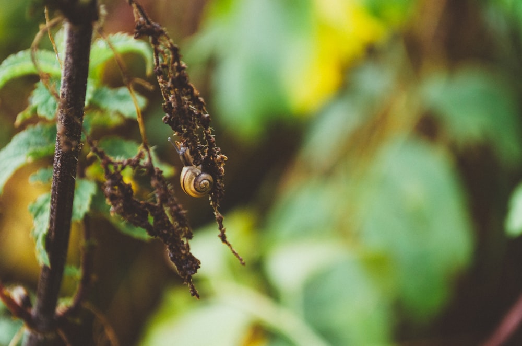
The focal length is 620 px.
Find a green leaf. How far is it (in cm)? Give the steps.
Position in the image: (415, 222)
Endpoints: (399, 138), (432, 315)
Size in the image = sqrt((432 - 399)^2 + (315 - 138)^2) = 180 px
Physical size ≈ 9.0 cm
Distance from the camera = focal length * physical size / size in the image = 620 * 9.0 / 180 = 31.0 cm
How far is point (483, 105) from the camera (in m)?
0.327
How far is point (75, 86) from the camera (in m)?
0.130
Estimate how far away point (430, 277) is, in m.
0.300
